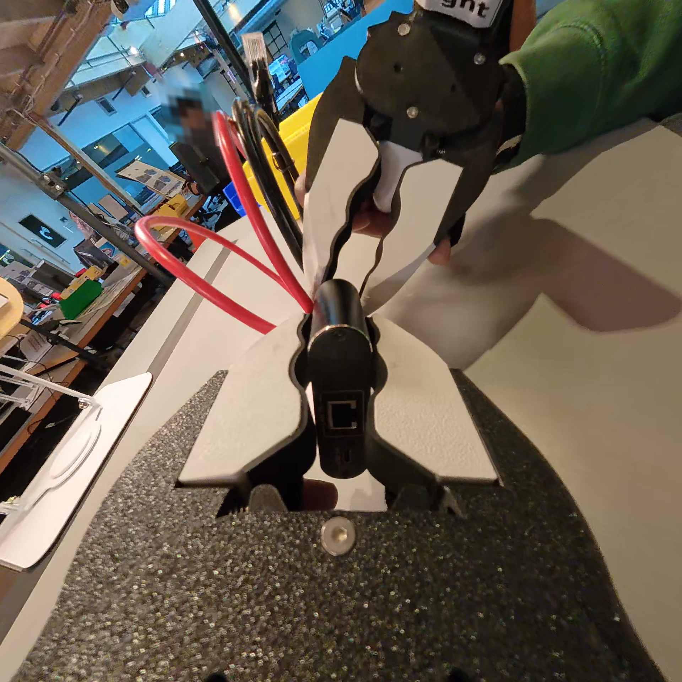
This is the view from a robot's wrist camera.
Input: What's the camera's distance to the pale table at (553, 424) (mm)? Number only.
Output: 141
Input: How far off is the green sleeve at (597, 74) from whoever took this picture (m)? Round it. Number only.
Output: 0.19
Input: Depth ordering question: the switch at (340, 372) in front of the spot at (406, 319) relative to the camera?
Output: Yes.
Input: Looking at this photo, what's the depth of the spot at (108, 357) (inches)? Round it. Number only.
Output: 58
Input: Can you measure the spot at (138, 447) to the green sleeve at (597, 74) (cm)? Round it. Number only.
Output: 52
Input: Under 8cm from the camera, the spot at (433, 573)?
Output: Yes.
